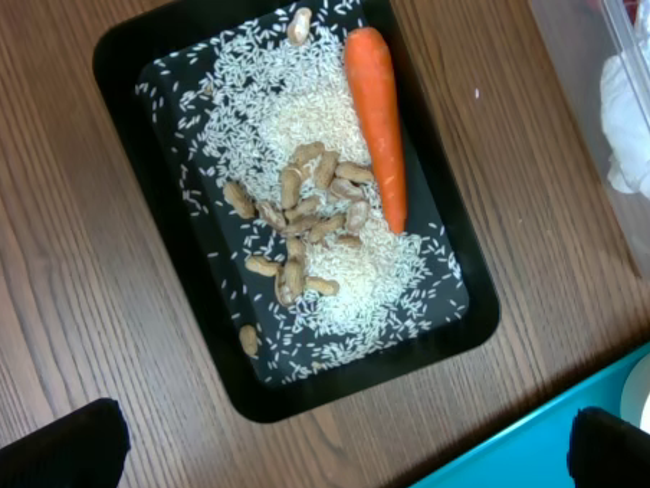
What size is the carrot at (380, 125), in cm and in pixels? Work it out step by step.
Actual size ~ 13.2 cm
Edges: (361, 29), (401, 230)
Apparent size = sqrt((401 - 361)**2 + (230 - 29)**2) = 205 px
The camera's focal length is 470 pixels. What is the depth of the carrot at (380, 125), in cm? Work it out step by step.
Distance = focal length * actual size / apparent size = 470 * 13.2 / 205 = 30.3 cm
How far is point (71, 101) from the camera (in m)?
0.33
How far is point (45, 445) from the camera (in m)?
0.07
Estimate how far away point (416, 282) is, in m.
0.34
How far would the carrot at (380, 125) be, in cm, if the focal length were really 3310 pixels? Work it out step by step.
Distance = focal length * actual size / apparent size = 3310 * 13.2 / 205 = 213.1 cm
